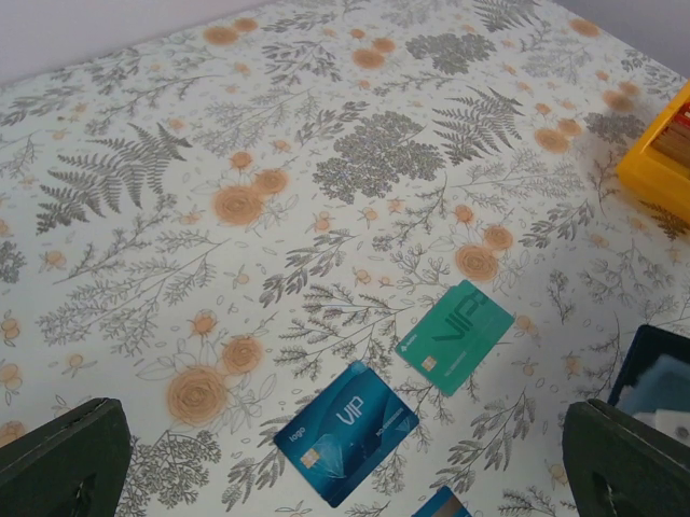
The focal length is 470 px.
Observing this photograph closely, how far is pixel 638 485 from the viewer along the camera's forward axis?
73 millimetres

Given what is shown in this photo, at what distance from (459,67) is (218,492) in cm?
54.1

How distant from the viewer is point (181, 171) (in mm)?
430

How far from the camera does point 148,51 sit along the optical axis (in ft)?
1.710

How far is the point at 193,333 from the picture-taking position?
346 millimetres

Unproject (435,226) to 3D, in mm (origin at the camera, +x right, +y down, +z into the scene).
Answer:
(84, -30, 438)

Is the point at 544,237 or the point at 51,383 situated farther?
the point at 544,237

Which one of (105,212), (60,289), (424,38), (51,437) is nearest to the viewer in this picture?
(51,437)

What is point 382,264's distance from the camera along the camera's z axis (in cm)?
40.5

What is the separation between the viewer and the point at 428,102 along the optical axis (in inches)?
21.27

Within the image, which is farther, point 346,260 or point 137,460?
point 346,260

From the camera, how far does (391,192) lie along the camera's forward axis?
45.4cm

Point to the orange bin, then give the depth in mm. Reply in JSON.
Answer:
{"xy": [666, 178], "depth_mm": 462}

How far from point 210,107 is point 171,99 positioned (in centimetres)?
4.1

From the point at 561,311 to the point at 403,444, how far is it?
0.186 m

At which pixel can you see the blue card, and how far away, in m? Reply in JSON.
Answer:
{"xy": [346, 432], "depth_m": 0.321}

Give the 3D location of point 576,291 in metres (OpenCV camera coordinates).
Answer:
(0.207, 0.029, 0.419)

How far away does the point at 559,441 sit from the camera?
340 millimetres

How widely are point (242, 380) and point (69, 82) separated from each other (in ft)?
1.220
